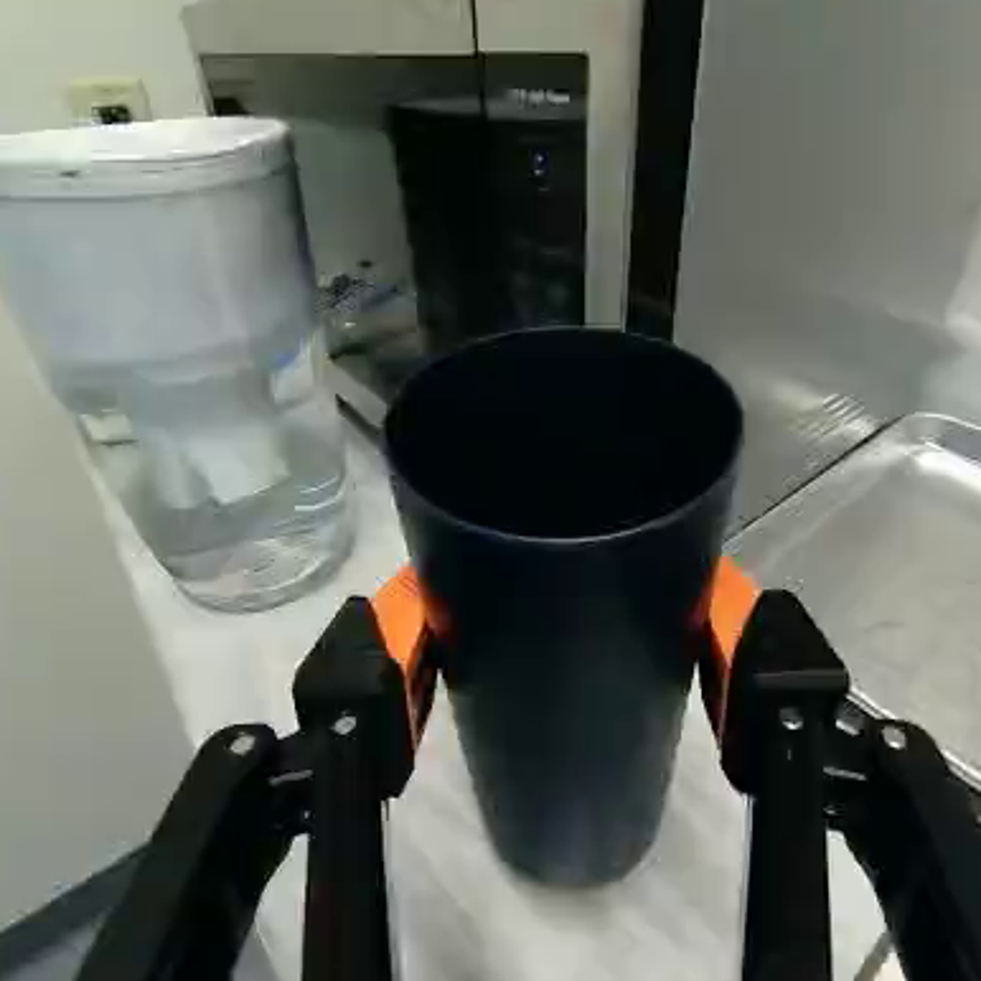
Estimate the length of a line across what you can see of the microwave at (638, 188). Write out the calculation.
Physical size ≈ 60.6 cm
Edge pixels: (202, 76), (960, 271)
Size in pixels = √((960 - 202)² + (271 - 76)²) = 783 px
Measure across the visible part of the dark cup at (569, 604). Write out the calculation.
Physical size ≈ 6.1 cm
Edge pixels: (418, 575), (700, 630)
Size in pixels = √((700 - 418)² + (630 - 575)²) = 287 px
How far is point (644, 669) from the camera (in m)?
0.12
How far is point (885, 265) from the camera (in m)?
0.36
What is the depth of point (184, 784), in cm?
11.0
